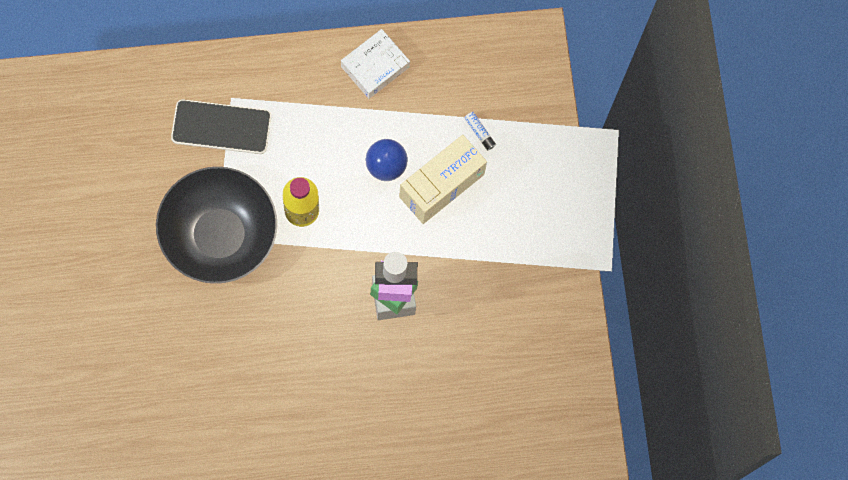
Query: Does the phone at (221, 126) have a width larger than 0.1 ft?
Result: yes
